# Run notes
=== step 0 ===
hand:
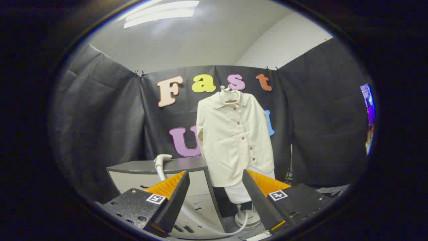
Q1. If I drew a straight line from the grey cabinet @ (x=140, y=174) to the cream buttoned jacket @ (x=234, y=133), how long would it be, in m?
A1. I get 0.510 m.

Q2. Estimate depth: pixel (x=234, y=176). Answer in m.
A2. The depth is 0.523 m.

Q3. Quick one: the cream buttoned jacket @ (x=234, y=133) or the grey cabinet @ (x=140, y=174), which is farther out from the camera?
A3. The more distant is the cream buttoned jacket.

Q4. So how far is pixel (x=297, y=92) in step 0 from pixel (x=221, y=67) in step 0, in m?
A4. They're about 0.899 m apart.

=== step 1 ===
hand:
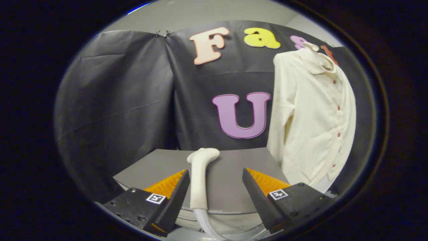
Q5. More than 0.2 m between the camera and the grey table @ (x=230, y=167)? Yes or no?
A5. Yes.

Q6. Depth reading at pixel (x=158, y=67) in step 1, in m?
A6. Roughly 0.529 m.

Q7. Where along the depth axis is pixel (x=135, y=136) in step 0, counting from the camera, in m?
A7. Looks like 0.717 m.

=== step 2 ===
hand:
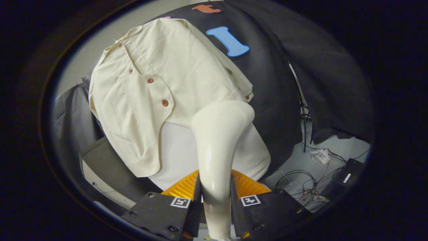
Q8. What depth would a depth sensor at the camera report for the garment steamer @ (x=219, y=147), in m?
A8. The garment steamer @ (x=219, y=147) sits about 0.114 m away.

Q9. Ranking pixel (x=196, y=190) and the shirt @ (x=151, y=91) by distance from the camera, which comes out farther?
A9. I think the shirt @ (x=151, y=91).

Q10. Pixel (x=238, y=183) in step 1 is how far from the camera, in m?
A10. Depth: 0.234 m.

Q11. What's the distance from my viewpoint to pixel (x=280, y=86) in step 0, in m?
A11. Roughly 1.101 m from the viewpoint.

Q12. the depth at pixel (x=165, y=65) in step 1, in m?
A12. Roughly 0.541 m from the viewpoint.

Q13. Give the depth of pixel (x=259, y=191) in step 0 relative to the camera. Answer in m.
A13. I'd estimate 0.085 m.

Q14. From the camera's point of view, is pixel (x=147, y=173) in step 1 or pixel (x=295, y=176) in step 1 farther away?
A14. Farther: pixel (x=147, y=173) in step 1

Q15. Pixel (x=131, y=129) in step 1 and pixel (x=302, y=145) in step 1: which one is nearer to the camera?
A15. Pixel (x=302, y=145) in step 1, it seems.

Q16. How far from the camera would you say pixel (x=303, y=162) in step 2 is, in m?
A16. Close to 0.804 m.

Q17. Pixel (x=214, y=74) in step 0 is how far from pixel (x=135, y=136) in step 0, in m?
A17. About 0.999 m.

